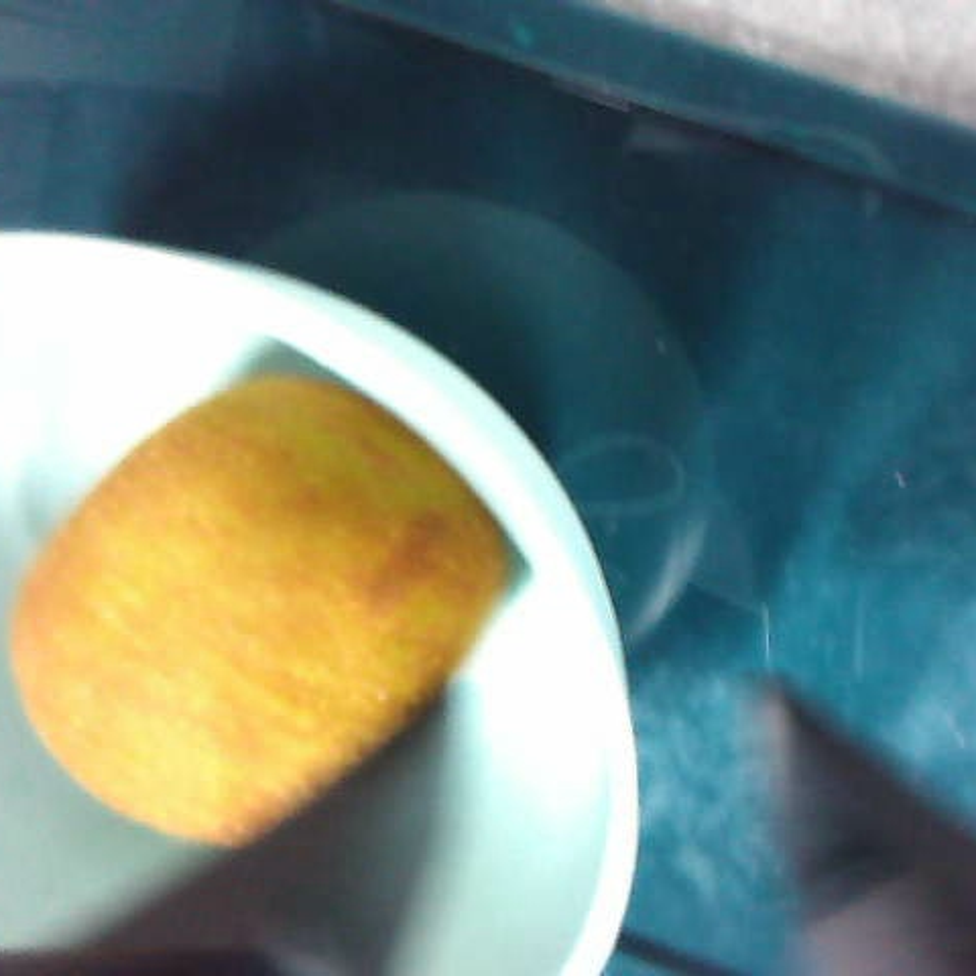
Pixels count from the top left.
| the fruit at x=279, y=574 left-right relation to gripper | Left |
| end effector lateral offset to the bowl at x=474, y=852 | 1.8 cm left |
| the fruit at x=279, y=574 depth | 9.6 cm |
